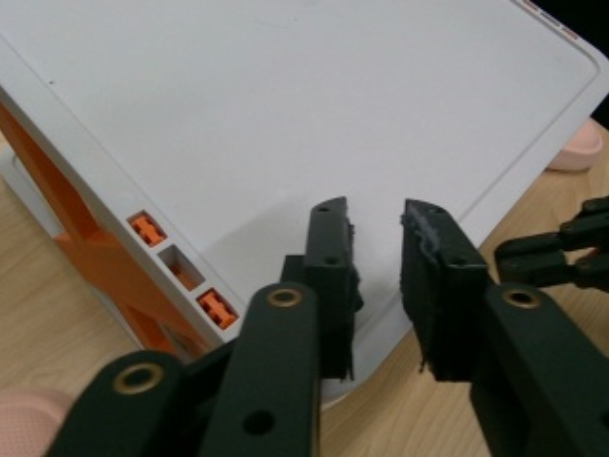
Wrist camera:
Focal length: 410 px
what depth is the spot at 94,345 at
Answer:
I'd estimate 24.7 cm.
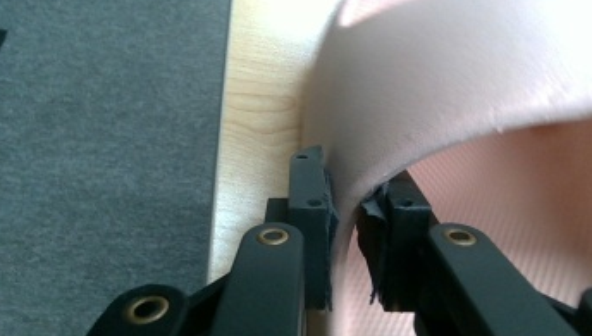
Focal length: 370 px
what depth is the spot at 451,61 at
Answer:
I'd estimate 8.6 cm.
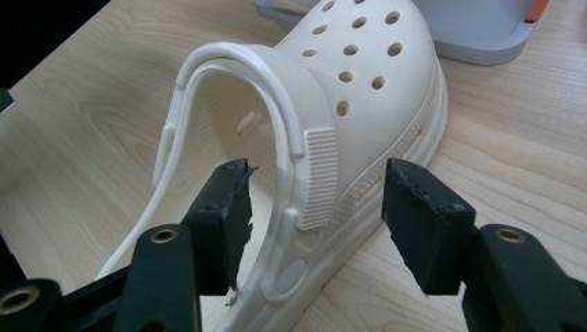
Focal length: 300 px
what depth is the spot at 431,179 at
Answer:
I'd estimate 8.6 cm.
